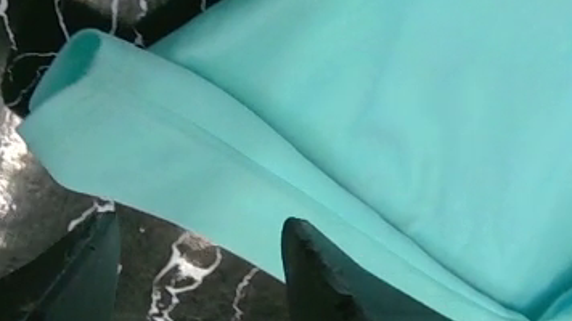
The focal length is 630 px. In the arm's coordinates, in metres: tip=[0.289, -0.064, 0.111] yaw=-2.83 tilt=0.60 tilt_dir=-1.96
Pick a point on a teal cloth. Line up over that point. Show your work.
Teal cloth: pixel (474, 89)
Spot straight below the gripper: (116, 124)
Gap right in the image ≈ 0.193 m
Gap up in the image ≈ -0.020 m (as if seen from straight overhead; perspective puts the point's pixel above the landing spot)
Image right, in the arm's axes = (cos(yaw), sin(yaw)) = (cos(-2.83), sin(-2.83)) = (-0.952, -0.307)
Image up, in the arm's axes = (-sin(yaw), cos(yaw)) = (0.307, -0.952)
Move = gap right · image right + gap up · image up = 0.193 · (-0.952, -0.307) + (-0.020) · (0.307, -0.952) = (-0.190, -0.040) m
Target = tip + move = (0.289, -0.064) + (-0.190, -0.040) = (0.099, -0.104) m
Distance to move = √((-0.190)² + (-0.040)²) = 0.194 m
Lined up already (within 0.02 m)? 0.194 ≥ 0.02, so no
